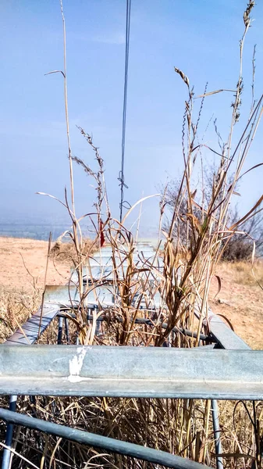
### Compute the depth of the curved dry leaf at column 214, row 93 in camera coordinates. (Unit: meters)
roughly 1.616 m

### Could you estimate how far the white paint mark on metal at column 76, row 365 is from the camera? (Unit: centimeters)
roughly 132.0 cm

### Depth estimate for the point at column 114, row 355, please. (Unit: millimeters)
roughly 1322 mm

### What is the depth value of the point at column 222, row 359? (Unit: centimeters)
roughly 131.5 cm

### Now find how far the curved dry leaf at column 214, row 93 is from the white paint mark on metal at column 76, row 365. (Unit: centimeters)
roughly 68.2 cm

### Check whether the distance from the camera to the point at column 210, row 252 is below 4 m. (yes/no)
yes

